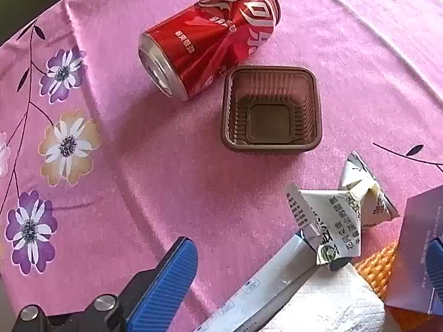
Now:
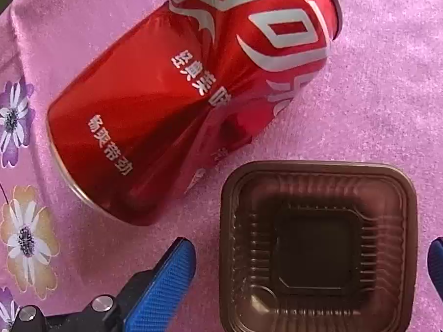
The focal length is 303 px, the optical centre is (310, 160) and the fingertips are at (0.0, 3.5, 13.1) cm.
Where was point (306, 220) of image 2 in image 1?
[264, 106]
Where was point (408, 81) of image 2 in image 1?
[317, 46]
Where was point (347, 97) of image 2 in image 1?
[284, 53]
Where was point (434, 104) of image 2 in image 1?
[331, 56]
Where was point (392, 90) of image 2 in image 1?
[308, 50]
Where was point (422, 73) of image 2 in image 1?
[324, 43]
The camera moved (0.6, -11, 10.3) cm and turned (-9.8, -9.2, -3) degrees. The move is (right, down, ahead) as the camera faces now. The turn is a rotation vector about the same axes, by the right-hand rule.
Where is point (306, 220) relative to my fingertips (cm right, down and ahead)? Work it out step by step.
Match in image 1: (264, 106)
Lens distortion: small
Without the rotation = (264, 106) rotated by (9.8, 9.2, 3) degrees = (316, 50)
Disparity in y = 50 - 220 = -170 px
Pixels from centre = 50 - 160 = -110 px
Depth = (focal length × move down - pixels from centre × move ahead) / disparity = (303 × (-11) - (-110) × 10.3) / (-170) = (-3333 - (-1133)) / (-170) = -2200 / (-170) = 12.9 cm
Right of the camera = (x - centre x) × depth / focal length = (306 - 310) × 12.9 / 303 = -0.2 cm
Down from the camera = (y - centre y) × depth / focal length = (220 - 160) × 12.9 / 303 = 2.6 cm
From the fingertips = (right, down, depth) - fingertips = (-0.2, 2.6, 12.9) - (0.0, 3.5, 13.1) = (-0.2, -0.9, -0.2) cm
Would the fingertips close on that exact spot? yes
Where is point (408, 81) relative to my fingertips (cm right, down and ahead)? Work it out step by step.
Match in image 1: (317, 46)
Lens distortion: small
Without the rotation = (317, 46) rotated by (9.8, 9.2, 3) degrees = (377, -19)
Disparity in y = -19 - 81 = -100 px
Pixels from centre = -19 - 160 = -179 px
Depth = (focal length × move down - pixels from centre × move ahead) / disparity = (303 × (-11) - (-179) × 10.3) / (-100) = (-3333 - (-1843.7)) / (-100) = -1489.3 / (-100) = 14.9 cm
Right of the camera ≈ 5.1 cm
Down from the camera ≈ -4.1 cm
From the fingertips = (right, down, depth) - fingertips = (5.1, -4.1, 14.9) - (0.0, 3.5, 13.1) = (5.1, -7.6, 1.8) cm
Would the fingertips close on that exact spot? no
